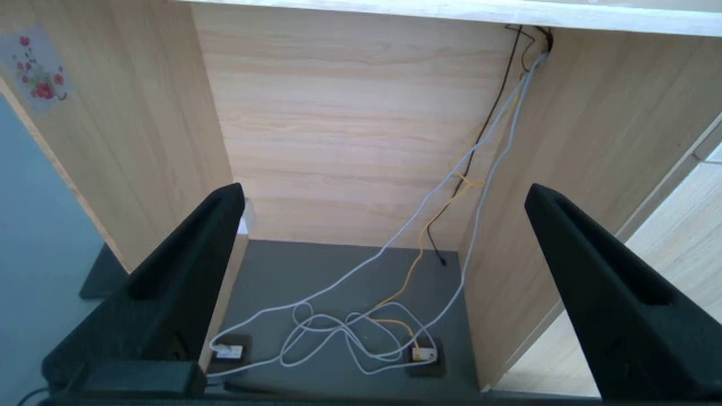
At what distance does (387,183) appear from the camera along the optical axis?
1.163 meters

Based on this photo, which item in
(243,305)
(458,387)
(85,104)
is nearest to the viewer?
(85,104)

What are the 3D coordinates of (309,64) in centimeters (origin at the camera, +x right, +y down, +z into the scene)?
(-11.7, -35.4, 90.0)

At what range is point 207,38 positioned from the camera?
2.841 feet

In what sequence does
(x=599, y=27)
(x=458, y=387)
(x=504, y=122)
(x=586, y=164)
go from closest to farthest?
(x=599, y=27)
(x=586, y=164)
(x=504, y=122)
(x=458, y=387)

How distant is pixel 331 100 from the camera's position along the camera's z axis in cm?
96.7

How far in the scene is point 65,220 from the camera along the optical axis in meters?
1.370

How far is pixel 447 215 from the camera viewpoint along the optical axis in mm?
1247

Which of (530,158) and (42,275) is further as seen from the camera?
(42,275)

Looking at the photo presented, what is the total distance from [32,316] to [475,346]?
1.329 m

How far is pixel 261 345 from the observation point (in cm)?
115.6

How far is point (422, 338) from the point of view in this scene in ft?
3.873

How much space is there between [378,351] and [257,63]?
85.5 cm

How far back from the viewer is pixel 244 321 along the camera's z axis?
119.6cm

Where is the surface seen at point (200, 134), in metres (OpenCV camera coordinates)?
(-0.380, -0.194, 0.919)

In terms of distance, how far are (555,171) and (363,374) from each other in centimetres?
74.7

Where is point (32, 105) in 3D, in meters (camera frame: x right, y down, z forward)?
(-0.402, -0.137, 0.477)

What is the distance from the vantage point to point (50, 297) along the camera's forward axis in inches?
47.59

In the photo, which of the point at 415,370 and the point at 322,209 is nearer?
the point at 415,370

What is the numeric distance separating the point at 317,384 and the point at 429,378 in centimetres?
31.9

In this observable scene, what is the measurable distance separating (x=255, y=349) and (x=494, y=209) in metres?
0.799

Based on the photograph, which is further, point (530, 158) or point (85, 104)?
point (530, 158)

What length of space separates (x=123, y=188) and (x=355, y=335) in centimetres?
77.1
